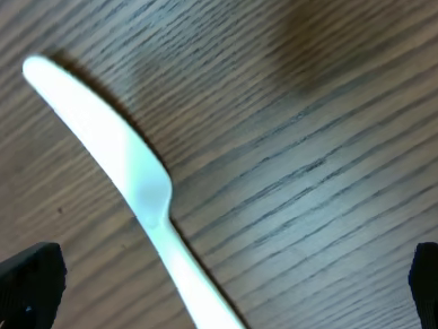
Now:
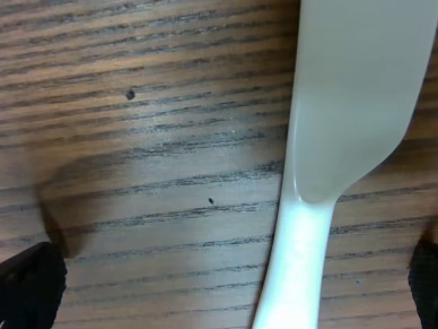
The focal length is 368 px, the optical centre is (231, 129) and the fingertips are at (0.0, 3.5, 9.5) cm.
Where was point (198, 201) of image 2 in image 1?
[117, 249]
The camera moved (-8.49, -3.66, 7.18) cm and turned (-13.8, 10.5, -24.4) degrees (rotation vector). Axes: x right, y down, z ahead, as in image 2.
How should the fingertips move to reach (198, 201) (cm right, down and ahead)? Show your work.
Match in image 1: (117, 249)
Lens distortion: small
With the camera's turn undone = (117, 249) rotated by (13.8, -10.5, 24.4) degrees = (21, 90)
Parallax in x = 21 - 198 = -177 px
Pixels from centre = 21 - 231 = -210 px
Depth = (focal length · move right - pixels from centre · move ahead) / parallax = (368 · (-8.49) - (-210) · 7.18) / (-177) = (-3124.32 - (-1507.8)) / (-177) = -1616.52 / (-177) = 9.1 cm
Right of the camera = (x - centre x) · depth / focal length = (198 - 231) · 9.1 / 368 = -0.8 cm
Down from the camera = (y - centre y) · depth / focal length = (201 - 129) · 9.1 / 368 = 1.8 cm
Offset = (right, down, depth) - fingertips = (-0.8, 1.8, 9.1) - (0.0, 3.5, 9.5) = (-0.8, -1.7, -0.4) cm
Would the fingertips close on that exact spot? maybe
